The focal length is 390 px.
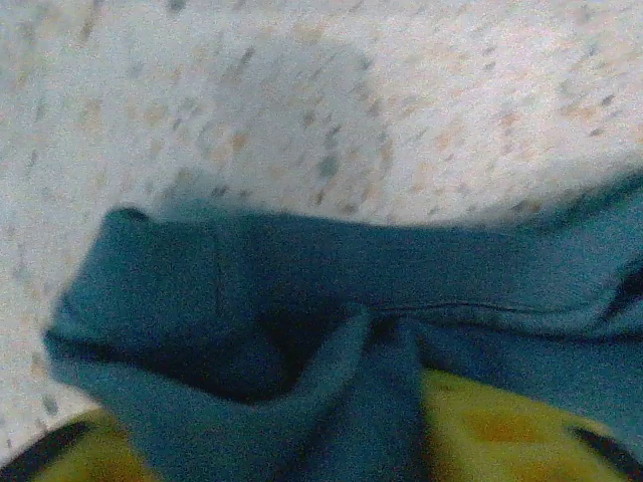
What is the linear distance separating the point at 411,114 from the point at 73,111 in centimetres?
6.3

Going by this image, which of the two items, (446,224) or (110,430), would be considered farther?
(446,224)

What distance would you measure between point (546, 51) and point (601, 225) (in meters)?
0.04

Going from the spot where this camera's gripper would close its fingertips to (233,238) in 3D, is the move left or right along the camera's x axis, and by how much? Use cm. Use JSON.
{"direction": "left", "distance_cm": 1.9}

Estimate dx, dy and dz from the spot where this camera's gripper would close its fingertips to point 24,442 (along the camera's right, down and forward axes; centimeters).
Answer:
(-7.3, 1.4, 0.0)

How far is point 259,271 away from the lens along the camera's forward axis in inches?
3.13

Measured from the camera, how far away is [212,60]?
70mm

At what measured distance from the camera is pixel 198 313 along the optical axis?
0.07 m

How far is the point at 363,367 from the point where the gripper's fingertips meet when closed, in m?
0.02

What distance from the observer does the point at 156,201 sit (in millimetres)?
77

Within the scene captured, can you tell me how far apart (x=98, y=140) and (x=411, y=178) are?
0.198 ft

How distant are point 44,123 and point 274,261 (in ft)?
0.16

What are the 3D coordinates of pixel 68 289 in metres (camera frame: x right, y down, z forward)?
(-0.051, 0.010, 0.078)

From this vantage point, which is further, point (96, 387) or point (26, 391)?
point (26, 391)

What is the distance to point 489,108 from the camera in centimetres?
7.6

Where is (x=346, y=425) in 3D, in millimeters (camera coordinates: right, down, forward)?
(4, 32, 67)

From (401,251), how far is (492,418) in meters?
0.04

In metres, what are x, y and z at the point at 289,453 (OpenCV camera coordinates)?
(-0.005, 0.034, 0.063)

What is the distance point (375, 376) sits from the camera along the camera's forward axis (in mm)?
75

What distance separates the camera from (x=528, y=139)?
78 mm

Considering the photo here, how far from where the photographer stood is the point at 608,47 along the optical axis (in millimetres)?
74

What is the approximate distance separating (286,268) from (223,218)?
1.6 cm

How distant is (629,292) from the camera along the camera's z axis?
0.276ft
